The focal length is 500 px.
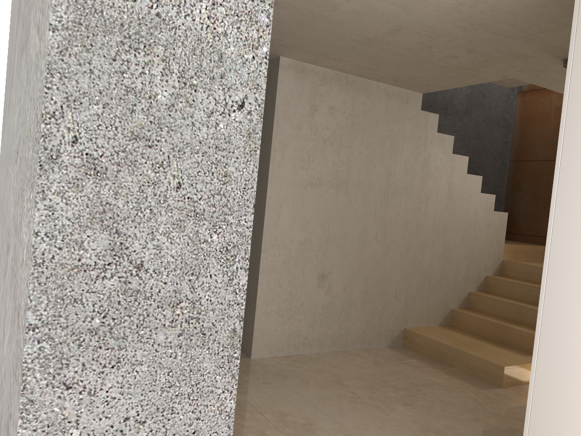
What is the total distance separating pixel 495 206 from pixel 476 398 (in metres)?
3.64

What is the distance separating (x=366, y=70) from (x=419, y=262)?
1.99 meters

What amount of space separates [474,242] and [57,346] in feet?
18.0

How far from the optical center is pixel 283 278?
14.0 feet

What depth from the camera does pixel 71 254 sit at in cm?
43

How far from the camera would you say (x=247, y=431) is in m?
2.90

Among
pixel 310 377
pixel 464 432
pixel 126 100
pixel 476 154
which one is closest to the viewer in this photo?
pixel 126 100

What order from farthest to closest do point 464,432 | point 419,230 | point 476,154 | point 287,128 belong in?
point 476,154, point 419,230, point 287,128, point 464,432

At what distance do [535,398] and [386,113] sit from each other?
3.10 m

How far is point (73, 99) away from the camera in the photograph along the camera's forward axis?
421 millimetres

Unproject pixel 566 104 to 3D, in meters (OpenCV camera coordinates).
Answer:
(1.15, -0.48, 2.10)

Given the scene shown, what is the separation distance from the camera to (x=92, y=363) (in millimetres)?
447

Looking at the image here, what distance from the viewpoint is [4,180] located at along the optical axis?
1.60 metres

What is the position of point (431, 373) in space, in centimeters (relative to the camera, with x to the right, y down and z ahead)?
(120, 132, 427)

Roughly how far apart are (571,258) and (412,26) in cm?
178

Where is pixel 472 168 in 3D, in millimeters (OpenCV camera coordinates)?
(2365, -636, 6524)

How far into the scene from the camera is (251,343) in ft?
13.8

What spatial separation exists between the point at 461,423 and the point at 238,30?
135 inches

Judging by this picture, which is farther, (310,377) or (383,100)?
(383,100)

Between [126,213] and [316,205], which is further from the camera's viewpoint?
[316,205]

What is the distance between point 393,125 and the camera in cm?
475

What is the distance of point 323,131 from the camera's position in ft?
14.3

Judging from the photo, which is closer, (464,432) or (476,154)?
(464,432)
